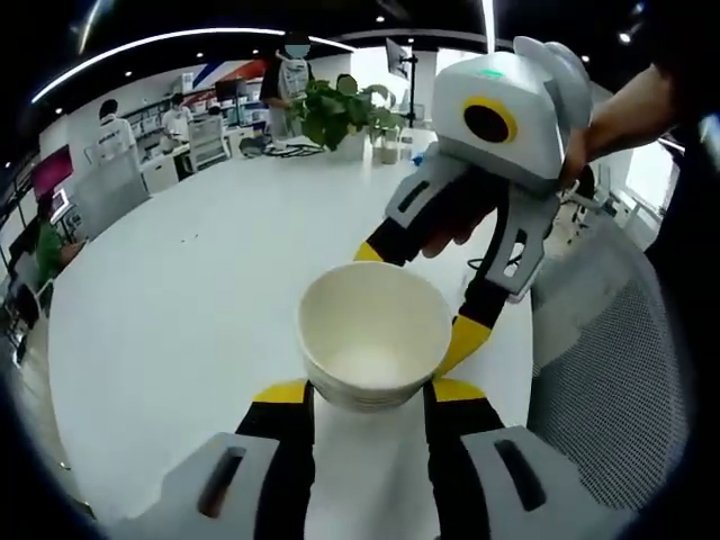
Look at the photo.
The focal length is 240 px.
From the camera's viewpoint, the farther of the spot at (529, 114) and the spot at (455, 107) is the spot at (455, 107).
From the camera's viewpoint, the farther of the spot at (277, 278) and the spot at (462, 167) is the spot at (277, 278).
From the camera's viewpoint, the farther of the spot at (555, 323) and the spot at (529, 195) is the spot at (555, 323).
The real-world distance between the spot at (529, 195) and the spot at (555, 323) is approximately 11.9 in.
From the spot at (460, 127) to the spot at (529, 114) it is 1.6 in.
In the real scene, the spot at (462, 167) and the spot at (455, 107) are separated by 1.9 in, point to point.
The distance between the camera and the spot at (460, 127) comes out to 4.0 in.
